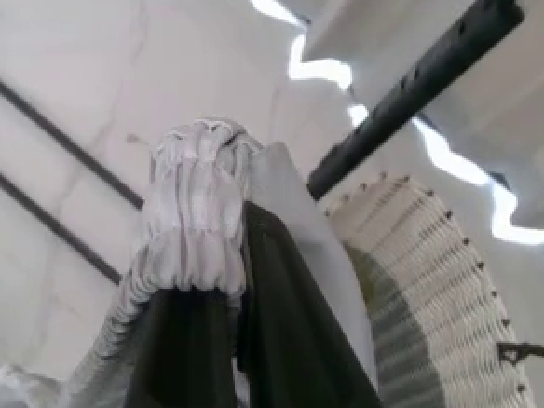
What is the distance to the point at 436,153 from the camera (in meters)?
1.44

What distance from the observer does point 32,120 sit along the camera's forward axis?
107.5 centimetres

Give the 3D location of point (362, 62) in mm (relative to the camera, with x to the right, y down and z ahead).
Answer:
(189, -308, 1369)

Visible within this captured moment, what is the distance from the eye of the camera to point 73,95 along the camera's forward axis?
1.14 m

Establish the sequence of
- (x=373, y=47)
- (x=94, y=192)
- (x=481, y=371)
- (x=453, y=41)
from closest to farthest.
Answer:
(x=453, y=41) < (x=481, y=371) < (x=94, y=192) < (x=373, y=47)

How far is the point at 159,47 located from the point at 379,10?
45.5cm

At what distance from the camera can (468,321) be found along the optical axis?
778 millimetres

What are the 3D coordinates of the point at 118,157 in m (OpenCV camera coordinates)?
(-0.296, -0.090, 1.118)

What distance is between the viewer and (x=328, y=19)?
1299mm

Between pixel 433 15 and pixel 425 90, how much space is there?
0.73 metres

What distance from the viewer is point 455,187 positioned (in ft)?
4.74

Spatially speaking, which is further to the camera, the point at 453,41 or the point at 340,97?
the point at 340,97

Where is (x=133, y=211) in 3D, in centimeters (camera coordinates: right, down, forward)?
(-25.9, 1.3, 108.1)

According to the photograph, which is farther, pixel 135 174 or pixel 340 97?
pixel 340 97

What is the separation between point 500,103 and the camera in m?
1.29

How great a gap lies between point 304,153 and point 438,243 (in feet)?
1.80

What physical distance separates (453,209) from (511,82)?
30.1 centimetres

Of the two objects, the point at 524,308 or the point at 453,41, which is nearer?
the point at 453,41

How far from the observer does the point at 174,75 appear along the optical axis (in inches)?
49.52

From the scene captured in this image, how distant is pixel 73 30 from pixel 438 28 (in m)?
0.72

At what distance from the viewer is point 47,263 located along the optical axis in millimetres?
972

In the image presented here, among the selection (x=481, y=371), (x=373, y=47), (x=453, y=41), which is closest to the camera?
(x=453, y=41)

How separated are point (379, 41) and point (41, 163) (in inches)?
29.12
